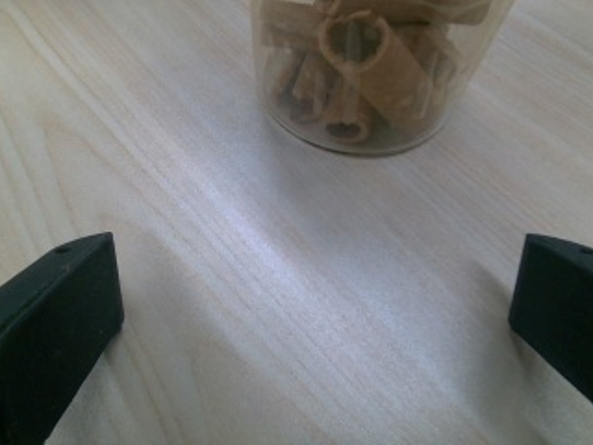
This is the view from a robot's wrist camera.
Query: What's the spatial distance between the surface at <582, 290> and the surface at <45, 295>? Round it.
Result: Straight-line distance, the surface at <582, 290> to the surface at <45, 295>: 9 centimeters.
Query: What depth would a depth sensor at the camera report for the surface at <373, 195>? Round it.
Result: The surface at <373, 195> lies at roughly 11 centimeters from the camera.
Query: Depth reading at the surface at <45, 295>? Round it.
Result: The depth of the surface at <45, 295> is 6 centimeters.
